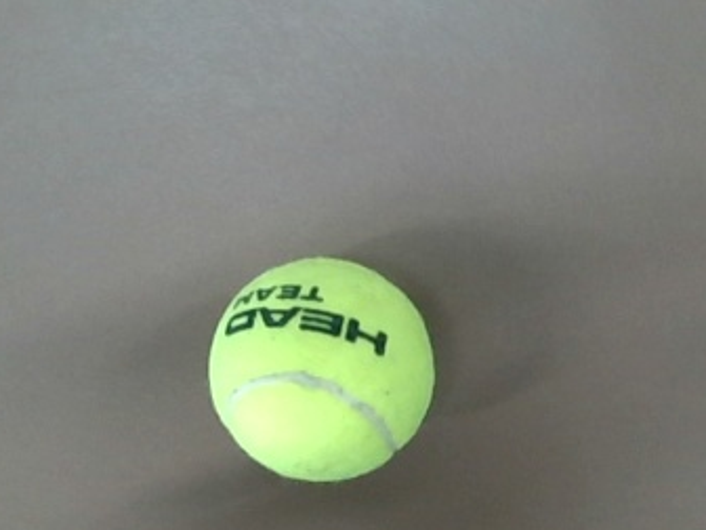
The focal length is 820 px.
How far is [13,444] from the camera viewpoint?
0.273m

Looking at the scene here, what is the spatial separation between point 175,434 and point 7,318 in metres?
0.067

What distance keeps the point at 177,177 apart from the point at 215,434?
8.6 centimetres

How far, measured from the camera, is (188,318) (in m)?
0.267

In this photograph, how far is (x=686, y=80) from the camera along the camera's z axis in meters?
0.259

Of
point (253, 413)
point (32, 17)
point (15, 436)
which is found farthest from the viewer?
point (15, 436)

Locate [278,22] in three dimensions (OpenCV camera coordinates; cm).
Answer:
(-2.3, -7.4, 25.4)

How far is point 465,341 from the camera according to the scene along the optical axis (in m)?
0.270

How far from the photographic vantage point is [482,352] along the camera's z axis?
0.271 meters

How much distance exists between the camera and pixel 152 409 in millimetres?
272

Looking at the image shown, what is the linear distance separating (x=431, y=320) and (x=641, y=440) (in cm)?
8.5

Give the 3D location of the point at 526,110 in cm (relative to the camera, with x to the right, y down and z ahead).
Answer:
(5.5, -4.8, 25.9)

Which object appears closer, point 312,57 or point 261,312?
point 261,312

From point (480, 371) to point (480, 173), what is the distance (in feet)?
0.215

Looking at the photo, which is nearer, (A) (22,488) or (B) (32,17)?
(B) (32,17)

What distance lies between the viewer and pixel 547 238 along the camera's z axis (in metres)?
0.265

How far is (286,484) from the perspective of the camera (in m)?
0.277

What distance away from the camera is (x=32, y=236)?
0.860ft

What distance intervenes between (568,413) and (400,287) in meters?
0.072

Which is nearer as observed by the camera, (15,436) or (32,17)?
(32,17)

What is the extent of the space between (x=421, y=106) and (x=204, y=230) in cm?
7.9

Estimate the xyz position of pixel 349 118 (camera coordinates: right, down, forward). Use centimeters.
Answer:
(-0.1, -4.5, 25.9)

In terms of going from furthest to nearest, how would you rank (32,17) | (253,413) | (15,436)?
(15,436) > (32,17) > (253,413)
